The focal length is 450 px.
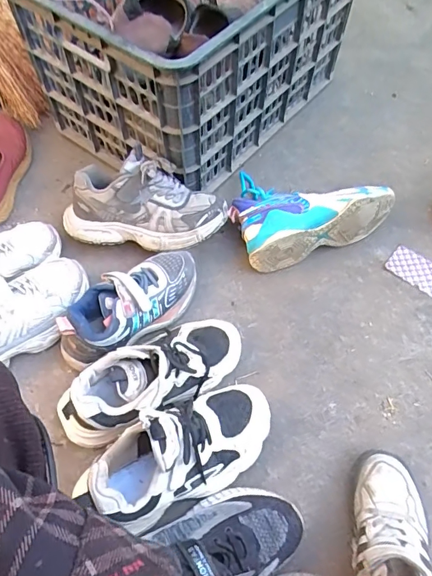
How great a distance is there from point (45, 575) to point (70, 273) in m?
0.521

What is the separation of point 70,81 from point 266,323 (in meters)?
0.484

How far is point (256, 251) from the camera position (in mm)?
652

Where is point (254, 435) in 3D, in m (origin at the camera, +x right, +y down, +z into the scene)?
(0.047, 0.178, 0.544)

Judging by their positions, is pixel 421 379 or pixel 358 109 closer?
pixel 421 379

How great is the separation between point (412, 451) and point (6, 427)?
1.591 ft

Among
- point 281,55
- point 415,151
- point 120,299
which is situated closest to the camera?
point 120,299

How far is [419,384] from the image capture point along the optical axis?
2.001 ft

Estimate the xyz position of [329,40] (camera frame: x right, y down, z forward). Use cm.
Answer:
(20.3, -44.4, 81.0)

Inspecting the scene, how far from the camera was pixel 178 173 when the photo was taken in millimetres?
687

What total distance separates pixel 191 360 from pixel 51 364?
8.44 inches

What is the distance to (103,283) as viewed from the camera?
1.990 feet

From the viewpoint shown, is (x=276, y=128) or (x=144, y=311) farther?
(x=276, y=128)

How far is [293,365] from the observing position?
0.627 metres

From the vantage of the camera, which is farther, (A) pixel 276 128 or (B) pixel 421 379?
(A) pixel 276 128

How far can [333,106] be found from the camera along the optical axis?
883 mm

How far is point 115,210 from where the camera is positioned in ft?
2.159

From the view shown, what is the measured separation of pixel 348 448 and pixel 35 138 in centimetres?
76.8

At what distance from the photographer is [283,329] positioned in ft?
2.141

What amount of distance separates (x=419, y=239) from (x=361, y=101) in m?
0.330

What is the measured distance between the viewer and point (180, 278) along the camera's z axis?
0.647m

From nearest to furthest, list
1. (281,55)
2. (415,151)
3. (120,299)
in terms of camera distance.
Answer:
(120,299) < (281,55) < (415,151)

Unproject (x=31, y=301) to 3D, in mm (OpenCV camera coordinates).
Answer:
(-254, 18, 621)
